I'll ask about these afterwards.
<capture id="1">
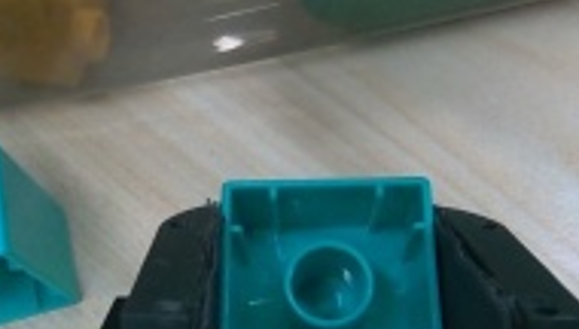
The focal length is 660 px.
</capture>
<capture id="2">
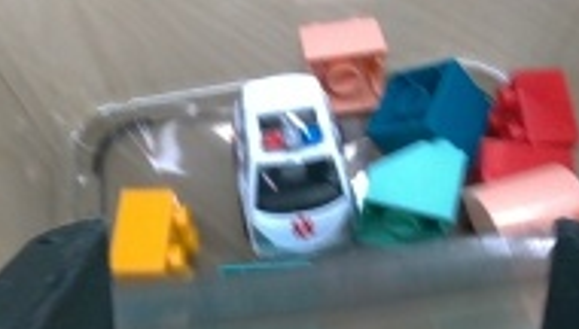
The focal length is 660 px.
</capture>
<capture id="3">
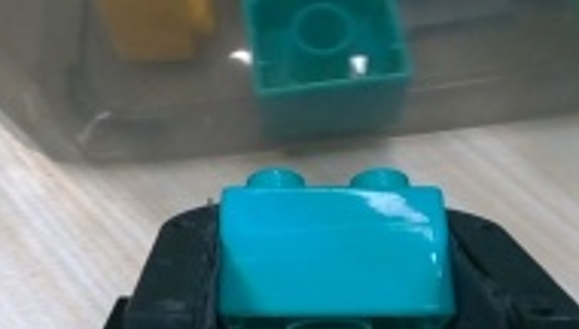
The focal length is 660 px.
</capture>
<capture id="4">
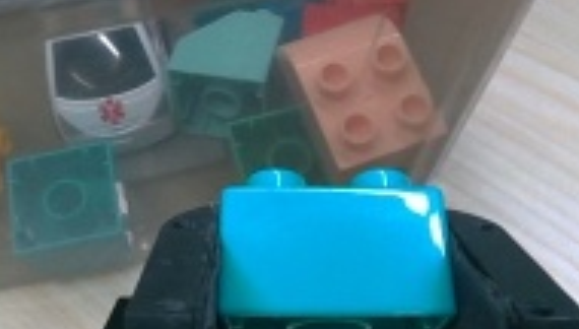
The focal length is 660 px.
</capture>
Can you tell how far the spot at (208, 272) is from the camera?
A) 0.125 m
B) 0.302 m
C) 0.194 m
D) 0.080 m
D)
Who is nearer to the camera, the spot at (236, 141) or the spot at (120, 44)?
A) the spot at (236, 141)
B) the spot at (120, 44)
B)
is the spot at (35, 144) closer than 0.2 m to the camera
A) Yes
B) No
A)
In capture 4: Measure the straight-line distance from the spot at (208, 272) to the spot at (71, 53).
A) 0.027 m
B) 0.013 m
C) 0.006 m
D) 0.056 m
D)
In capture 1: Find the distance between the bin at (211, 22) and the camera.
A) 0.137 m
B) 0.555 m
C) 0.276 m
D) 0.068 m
A)
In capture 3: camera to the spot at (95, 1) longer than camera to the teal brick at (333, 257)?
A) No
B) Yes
B)
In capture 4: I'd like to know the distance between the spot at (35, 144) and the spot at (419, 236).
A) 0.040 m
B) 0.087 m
B)
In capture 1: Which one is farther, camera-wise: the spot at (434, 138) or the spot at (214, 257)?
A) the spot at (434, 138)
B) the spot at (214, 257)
A)
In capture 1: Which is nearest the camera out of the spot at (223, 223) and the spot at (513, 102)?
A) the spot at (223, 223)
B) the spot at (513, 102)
A)
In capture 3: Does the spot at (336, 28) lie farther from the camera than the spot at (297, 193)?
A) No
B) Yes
B)
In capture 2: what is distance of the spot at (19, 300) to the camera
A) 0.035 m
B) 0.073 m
B)
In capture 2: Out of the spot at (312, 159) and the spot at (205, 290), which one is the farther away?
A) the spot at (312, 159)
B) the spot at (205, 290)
A)
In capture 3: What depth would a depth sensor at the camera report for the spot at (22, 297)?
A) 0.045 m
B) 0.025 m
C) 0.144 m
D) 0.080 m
C)
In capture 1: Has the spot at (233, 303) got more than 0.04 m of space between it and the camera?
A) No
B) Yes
B)
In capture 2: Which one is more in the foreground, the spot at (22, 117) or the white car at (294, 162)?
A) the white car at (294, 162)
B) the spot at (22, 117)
A)
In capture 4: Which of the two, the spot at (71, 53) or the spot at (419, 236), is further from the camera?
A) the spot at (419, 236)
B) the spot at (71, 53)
B)
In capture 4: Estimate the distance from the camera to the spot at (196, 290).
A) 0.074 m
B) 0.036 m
A)
